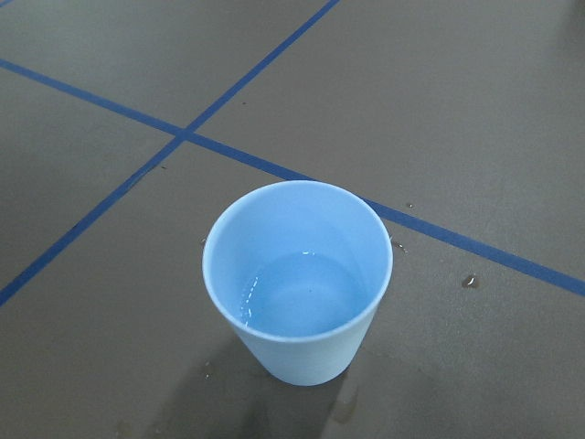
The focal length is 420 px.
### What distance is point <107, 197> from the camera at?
It's roughly 12.3 inches from the lens.

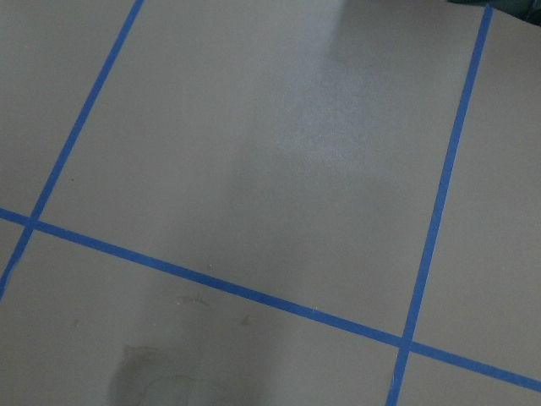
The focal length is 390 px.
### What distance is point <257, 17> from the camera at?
It's roughly 18.0 inches from the lens.

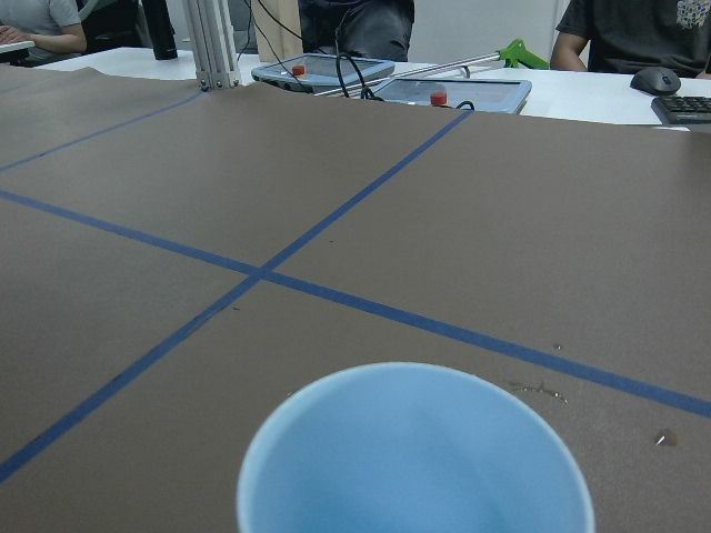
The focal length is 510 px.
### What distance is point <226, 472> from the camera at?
It's roughly 8.6 inches from the lens.

